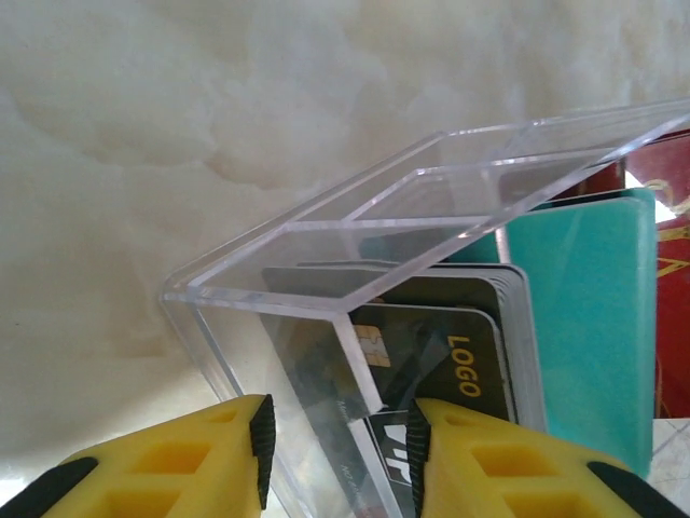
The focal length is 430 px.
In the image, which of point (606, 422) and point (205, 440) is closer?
point (205, 440)

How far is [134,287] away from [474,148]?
11.4 centimetres

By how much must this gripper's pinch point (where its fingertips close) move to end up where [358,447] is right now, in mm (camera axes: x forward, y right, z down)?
(3, 4, 8)

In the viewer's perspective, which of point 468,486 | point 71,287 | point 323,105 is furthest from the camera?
point 323,105

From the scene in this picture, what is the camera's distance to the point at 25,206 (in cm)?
7.7

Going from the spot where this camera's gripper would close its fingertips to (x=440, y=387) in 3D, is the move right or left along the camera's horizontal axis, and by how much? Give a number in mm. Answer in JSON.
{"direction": "right", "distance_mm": 19}

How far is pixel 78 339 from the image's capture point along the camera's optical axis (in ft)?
0.284

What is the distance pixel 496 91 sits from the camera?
14.5 centimetres

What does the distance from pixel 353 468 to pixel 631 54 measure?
0.715ft

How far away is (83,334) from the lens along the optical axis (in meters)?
0.087

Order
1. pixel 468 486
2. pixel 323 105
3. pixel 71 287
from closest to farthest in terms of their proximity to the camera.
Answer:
pixel 468 486, pixel 71 287, pixel 323 105

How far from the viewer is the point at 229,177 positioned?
0.098 meters

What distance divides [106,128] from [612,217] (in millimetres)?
99

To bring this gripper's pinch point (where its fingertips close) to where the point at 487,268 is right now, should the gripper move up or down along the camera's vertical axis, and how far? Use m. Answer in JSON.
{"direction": "up", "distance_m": 0.033}

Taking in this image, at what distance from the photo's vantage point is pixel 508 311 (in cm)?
7.2

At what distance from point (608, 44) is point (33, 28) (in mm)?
209

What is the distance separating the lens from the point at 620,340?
0.281 feet

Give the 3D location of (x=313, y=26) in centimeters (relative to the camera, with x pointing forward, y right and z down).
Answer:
(10.3, -0.6, -5.7)

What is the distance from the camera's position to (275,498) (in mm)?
124

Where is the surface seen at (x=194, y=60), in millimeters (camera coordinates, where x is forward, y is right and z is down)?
(89, -30, -43)

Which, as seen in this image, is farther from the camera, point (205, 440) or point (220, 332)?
point (220, 332)

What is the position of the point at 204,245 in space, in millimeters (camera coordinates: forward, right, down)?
(98, -31, -4)

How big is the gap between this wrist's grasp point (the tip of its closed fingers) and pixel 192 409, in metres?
0.038

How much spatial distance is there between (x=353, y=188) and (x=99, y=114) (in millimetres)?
63

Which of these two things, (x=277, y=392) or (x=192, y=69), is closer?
(x=192, y=69)

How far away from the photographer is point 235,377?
4.23 inches
